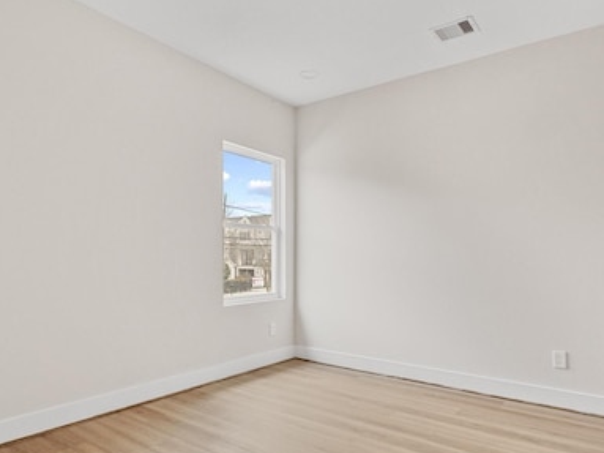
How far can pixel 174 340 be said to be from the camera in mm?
3403

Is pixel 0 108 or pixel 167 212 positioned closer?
pixel 0 108

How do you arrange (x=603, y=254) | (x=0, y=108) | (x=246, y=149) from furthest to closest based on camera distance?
(x=246, y=149), (x=603, y=254), (x=0, y=108)

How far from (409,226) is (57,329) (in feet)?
9.26

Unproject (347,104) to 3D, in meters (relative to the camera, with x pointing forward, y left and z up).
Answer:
(4.41, -0.44, 1.17)

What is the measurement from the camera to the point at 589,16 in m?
3.03

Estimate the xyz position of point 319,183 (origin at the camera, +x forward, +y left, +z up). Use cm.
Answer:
(456, -17, 42)

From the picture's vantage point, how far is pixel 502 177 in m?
3.46

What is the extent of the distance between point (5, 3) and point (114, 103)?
768 mm

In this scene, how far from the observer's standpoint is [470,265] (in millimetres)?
3545

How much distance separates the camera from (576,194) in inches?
124

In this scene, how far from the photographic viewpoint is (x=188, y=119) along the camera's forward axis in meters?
3.65

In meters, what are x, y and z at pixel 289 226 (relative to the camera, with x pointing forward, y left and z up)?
(4.66, 0.14, -0.01)

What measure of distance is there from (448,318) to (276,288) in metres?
1.76

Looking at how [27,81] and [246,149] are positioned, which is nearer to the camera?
[27,81]

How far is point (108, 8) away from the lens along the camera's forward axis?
9.92ft

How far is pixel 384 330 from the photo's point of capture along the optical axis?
13.1 feet

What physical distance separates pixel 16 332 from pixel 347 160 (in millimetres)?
3069

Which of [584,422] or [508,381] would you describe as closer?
[584,422]

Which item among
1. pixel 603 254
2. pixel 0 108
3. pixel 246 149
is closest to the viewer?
pixel 0 108

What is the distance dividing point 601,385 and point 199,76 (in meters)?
3.81

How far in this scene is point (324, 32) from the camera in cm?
326

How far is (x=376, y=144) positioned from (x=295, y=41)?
48.9 inches
